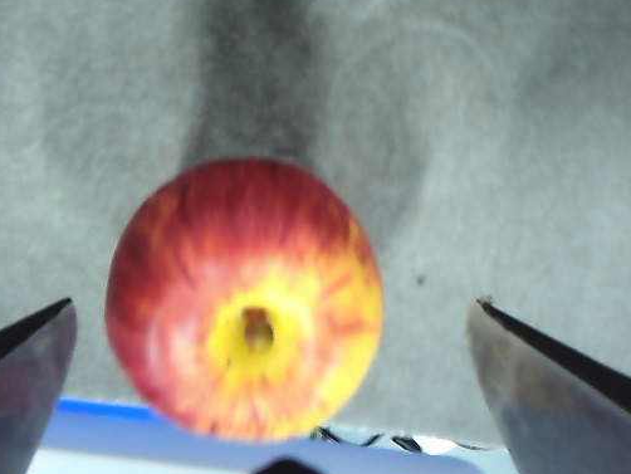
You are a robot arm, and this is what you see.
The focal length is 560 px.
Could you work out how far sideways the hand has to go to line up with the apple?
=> left 0.8 cm
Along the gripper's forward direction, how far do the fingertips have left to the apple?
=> 0.6 cm
